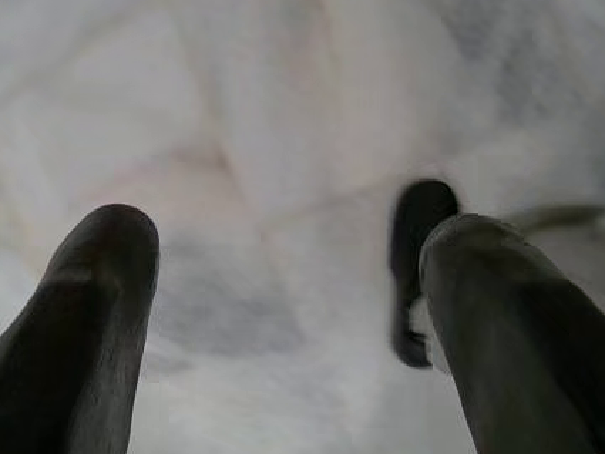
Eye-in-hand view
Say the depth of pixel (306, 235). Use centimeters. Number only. 63.7
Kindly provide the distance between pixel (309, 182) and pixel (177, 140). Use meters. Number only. 0.156
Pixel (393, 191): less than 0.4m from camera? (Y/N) N
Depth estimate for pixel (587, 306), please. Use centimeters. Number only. 7.4
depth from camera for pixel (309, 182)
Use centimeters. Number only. 63.1
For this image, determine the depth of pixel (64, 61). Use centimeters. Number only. 64.0
